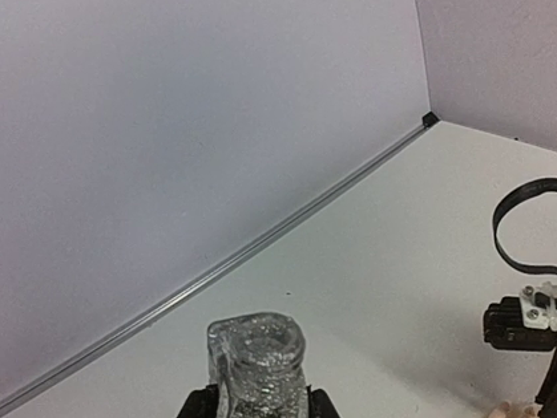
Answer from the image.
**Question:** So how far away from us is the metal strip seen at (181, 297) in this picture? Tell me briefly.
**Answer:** About 0.615 m.

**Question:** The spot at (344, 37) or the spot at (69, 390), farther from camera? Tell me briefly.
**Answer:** The more distant is the spot at (344, 37).

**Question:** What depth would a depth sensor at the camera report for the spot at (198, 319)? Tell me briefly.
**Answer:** Somewhere near 0.570 m.

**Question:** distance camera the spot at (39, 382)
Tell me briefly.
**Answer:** Approximately 0.533 m.

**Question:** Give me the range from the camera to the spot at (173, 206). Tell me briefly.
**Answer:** Close to 0.596 m.

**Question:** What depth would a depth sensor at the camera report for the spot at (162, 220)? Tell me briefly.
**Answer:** The spot at (162, 220) sits about 0.593 m away.

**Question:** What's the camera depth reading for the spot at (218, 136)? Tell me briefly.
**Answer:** The spot at (218, 136) sits about 0.602 m away.

